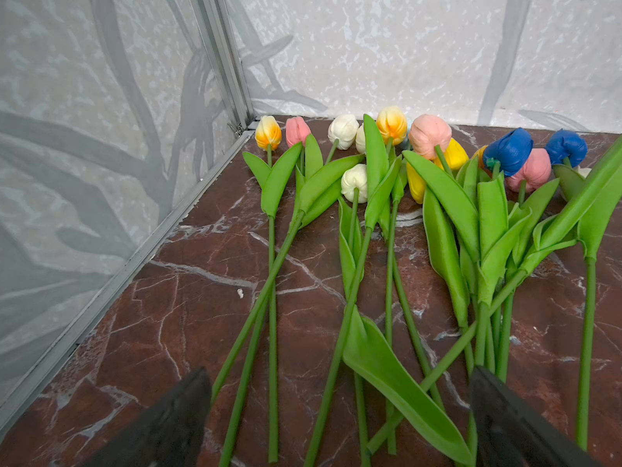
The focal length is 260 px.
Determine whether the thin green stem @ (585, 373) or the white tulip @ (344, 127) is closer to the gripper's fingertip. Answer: the thin green stem
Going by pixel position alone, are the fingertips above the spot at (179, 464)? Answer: yes
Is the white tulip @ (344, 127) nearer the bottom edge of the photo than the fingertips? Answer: no
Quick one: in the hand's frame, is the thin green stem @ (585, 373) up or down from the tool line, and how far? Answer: 0.049 m down
